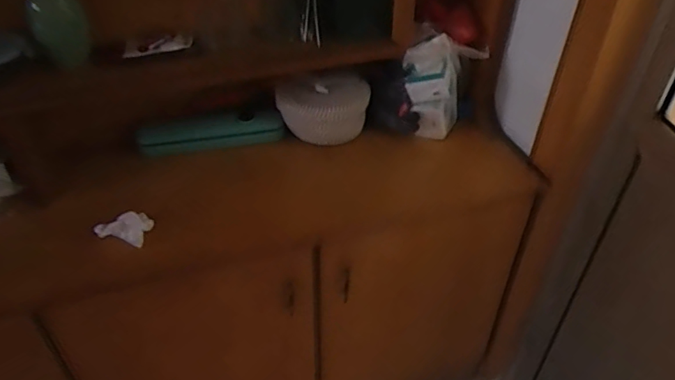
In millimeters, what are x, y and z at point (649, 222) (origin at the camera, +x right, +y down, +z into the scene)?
(577, 60, 956)

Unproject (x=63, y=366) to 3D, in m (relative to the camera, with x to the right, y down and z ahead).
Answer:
(-0.481, 0.310, 0.908)

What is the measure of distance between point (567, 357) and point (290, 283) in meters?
0.723

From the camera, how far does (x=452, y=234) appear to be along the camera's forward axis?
1043 mm

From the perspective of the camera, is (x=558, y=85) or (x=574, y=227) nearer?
(x=558, y=85)

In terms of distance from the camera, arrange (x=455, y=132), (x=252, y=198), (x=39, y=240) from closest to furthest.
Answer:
1. (x=252, y=198)
2. (x=39, y=240)
3. (x=455, y=132)

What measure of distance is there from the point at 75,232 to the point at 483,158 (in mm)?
831

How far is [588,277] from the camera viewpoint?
3.688ft

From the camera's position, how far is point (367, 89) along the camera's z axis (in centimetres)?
108.4

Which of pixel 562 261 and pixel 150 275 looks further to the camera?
pixel 562 261

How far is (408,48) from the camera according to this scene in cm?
102.6

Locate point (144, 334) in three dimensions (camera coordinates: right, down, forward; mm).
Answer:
(-350, 262, 936)

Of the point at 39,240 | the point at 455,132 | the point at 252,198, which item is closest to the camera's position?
the point at 252,198

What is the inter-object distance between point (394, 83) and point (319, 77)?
15.9 centimetres

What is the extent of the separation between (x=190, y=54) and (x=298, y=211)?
38.7 centimetres

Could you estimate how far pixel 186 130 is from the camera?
110.3 cm

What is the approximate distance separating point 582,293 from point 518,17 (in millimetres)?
618

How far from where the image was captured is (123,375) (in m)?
0.965

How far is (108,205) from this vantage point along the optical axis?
0.990m

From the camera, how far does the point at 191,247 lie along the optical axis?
0.897 meters

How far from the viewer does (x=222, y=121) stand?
1107 millimetres

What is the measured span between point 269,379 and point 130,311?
375 millimetres
